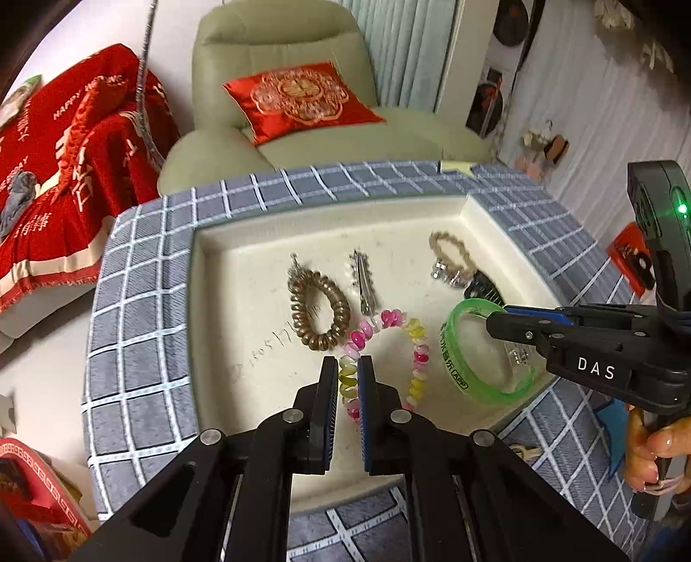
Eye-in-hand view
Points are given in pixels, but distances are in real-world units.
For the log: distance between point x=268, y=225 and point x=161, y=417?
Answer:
I'd say 0.174 m.
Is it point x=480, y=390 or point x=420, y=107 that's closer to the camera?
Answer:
Point x=480, y=390 is closer to the camera.
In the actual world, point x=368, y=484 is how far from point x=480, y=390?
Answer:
I'd say 0.080 m.
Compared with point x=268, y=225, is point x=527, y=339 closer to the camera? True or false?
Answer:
True.
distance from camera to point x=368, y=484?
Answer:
I'd estimate 0.116 m.
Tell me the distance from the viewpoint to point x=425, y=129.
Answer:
Somewhere near 0.721 m.
